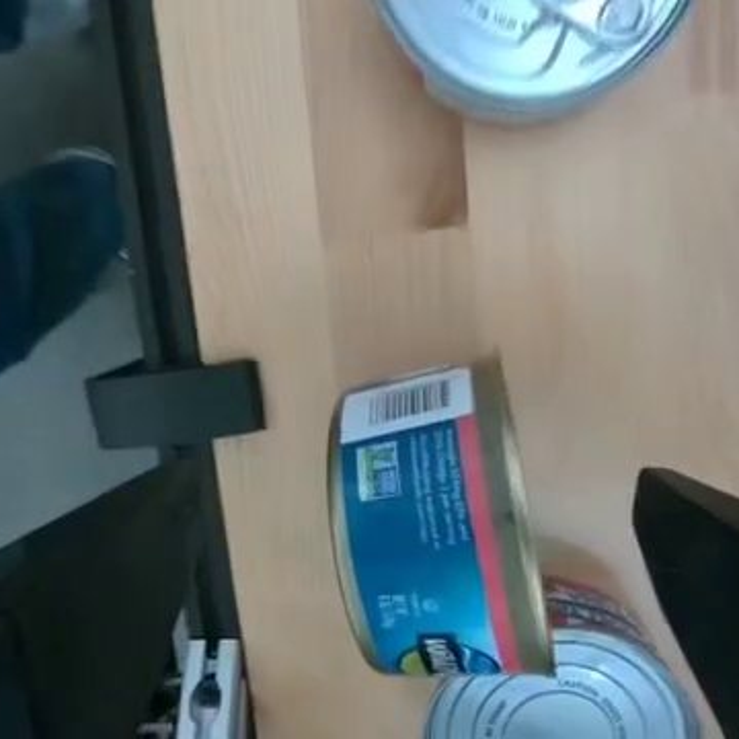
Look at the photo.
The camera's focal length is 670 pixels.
Q1. Image-space vertical direction needed to move the silvery lid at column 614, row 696 onto the grey tin at column 518, row 58: up or down?
A1. up

Q2. If the goal is alignment with the grey tin at column 518, row 58, is the correct sideways move for the gripper right or left?
A2. right

Q3. Would moving the silvery lid left or right bring it to the horizontal centre of the image?
A3. left

